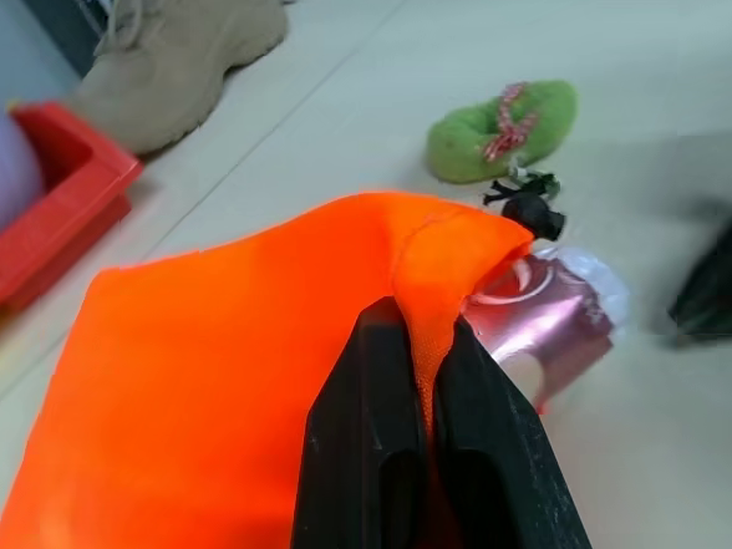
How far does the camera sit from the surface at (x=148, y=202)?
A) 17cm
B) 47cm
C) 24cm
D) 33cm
D) 33cm
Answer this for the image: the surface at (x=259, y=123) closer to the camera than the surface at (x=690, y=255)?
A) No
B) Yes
A) No
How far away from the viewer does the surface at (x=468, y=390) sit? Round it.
7cm
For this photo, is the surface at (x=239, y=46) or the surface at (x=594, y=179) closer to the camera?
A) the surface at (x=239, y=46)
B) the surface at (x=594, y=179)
B) the surface at (x=594, y=179)
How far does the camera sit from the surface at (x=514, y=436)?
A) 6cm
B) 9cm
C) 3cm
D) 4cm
A) 6cm
